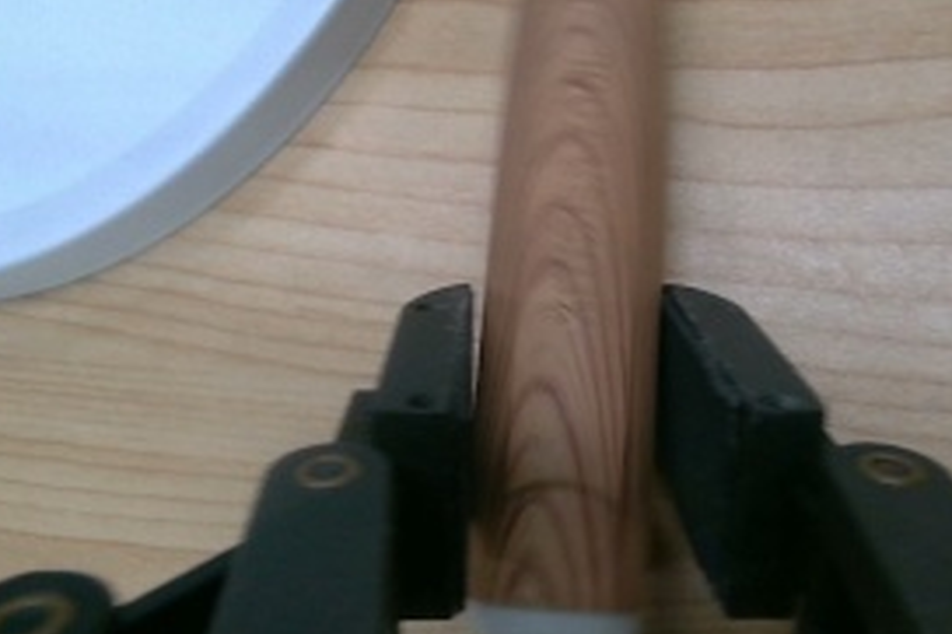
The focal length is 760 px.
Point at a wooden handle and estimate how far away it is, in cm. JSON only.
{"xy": [572, 281], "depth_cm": 8.7}
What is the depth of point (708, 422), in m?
0.077
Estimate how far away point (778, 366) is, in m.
0.076
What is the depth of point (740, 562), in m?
0.075
